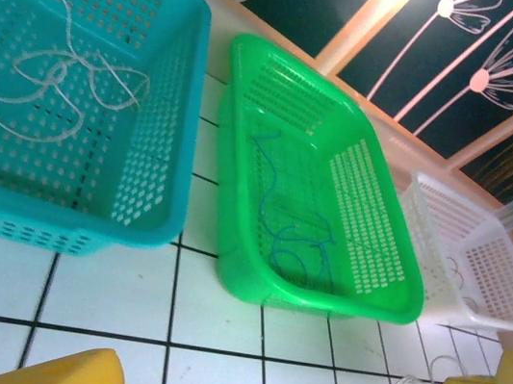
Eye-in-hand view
To come in line with the stationary gripper, must the green basket located at <314, 237> move to the left?
yes
The teal basket located at <87, 192>: which way does the green basket located at <314, 237> have to move to get there, right or left?
left
quick depth q: does the teal basket located at <87, 192> need to go farther from the cam or closer to the cam to get to the green basket located at <314, 237>?
farther
